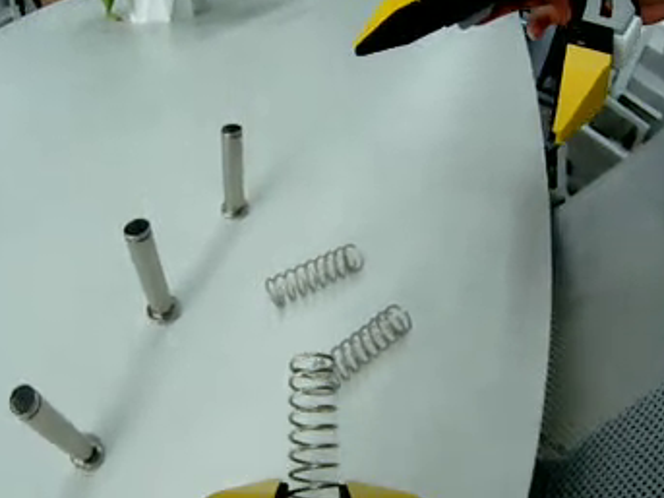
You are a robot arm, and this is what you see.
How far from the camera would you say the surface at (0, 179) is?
25.5 cm
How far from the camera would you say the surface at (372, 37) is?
19.9 cm
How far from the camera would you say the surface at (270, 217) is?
24.9 cm
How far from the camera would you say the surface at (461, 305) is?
22.3 cm
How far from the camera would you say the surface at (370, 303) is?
21.5 cm
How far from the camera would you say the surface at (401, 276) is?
23.1 cm
